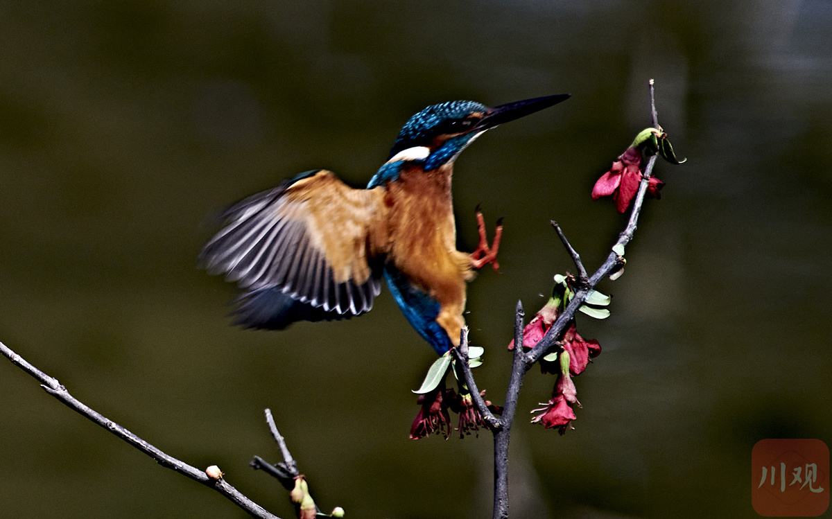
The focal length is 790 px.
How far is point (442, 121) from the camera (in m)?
0.343
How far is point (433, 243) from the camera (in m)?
0.345
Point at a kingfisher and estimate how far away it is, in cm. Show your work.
Location: (365, 233)
Edge pixels: (237, 298), (566, 96)
Span in the image = sqrt((566 - 237)^2 + (298 - 96)^2) = 386 px
Physical span ≈ 17.0 cm
Depth = focal length * physical span / span in the image = 790 * 17.0 / 386 = 34.8 cm
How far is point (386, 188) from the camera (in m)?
0.348
